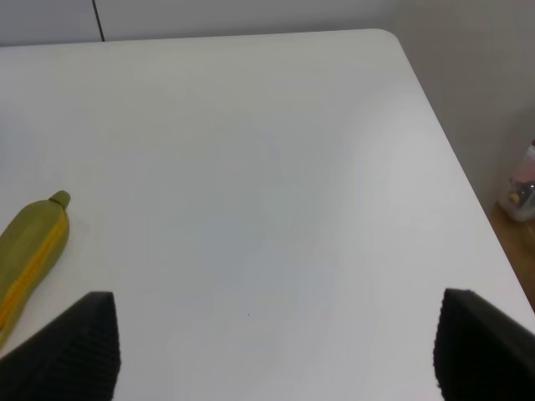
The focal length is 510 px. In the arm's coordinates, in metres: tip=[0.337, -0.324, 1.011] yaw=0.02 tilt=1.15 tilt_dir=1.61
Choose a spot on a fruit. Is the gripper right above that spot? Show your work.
Fruit: at (34, 238)
Going straight down, the gripper lands: below the picture
Error right in the picture ≈ -0.203 m
Error up in the picture ≈ 0.218 m
Picture right, in the arm's axes = (cos(yaw), sin(yaw)) = (cos(0.02), sin(0.02)) = (1.000, 0.020)
Picture up, in the arm's axes = (-sin(yaw), cos(yaw)) = (-0.020, 1.000)
Move = error right * picture right + error up * picture up = -0.203 * (1.000, 0.020) + 0.218 * (-0.020, 1.000) = (-0.207, 0.214) m
Goal = tip + move = (0.337, -0.324) + (-0.207, 0.214) = (0.130, -0.110) m
Distance to move = sqrt((-0.207)^2 + 0.214^2) = 0.298 m
Lined up (within 0.02 m)? 0.298 >= 0.02, so no
